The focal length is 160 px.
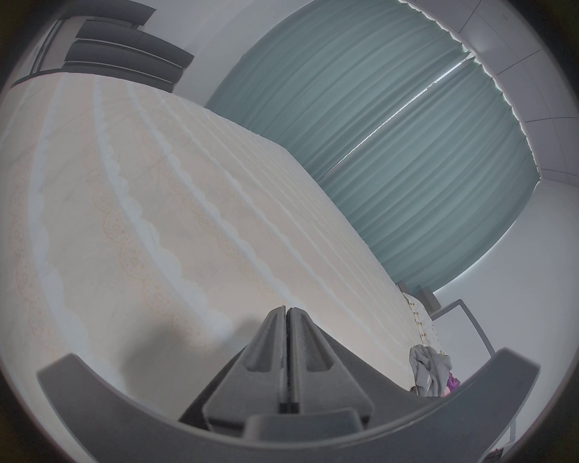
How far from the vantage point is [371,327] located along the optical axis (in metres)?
0.279

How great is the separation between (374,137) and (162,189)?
4.948ft

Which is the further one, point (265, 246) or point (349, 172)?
point (349, 172)

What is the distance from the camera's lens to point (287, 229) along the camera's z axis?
273 mm

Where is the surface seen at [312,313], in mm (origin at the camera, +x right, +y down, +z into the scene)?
(29, 103, 184)

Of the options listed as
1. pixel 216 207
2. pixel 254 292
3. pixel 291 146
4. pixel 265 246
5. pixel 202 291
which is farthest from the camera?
pixel 291 146

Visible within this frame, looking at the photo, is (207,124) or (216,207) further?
(207,124)

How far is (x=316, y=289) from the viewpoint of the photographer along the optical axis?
225 millimetres

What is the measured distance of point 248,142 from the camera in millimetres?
480

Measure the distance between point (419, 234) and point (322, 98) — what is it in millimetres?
1539

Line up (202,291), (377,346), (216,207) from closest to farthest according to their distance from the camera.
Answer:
(202,291)
(216,207)
(377,346)

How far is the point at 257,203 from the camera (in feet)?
0.834

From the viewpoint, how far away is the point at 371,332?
265mm

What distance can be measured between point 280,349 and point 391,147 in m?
1.554

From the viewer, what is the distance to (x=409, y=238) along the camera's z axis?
1.253 meters

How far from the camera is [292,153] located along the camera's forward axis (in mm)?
1370

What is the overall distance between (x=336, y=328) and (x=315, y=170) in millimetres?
1352

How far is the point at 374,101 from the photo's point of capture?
1014 millimetres

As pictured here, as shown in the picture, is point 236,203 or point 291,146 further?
point 291,146

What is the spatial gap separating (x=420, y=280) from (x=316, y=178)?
1.546 m

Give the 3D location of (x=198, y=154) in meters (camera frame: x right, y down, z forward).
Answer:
(-0.143, -0.122, 0.211)

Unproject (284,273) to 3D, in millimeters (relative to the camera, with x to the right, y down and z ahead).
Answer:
(-6, 53, 194)

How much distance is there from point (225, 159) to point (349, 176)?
4.078 ft
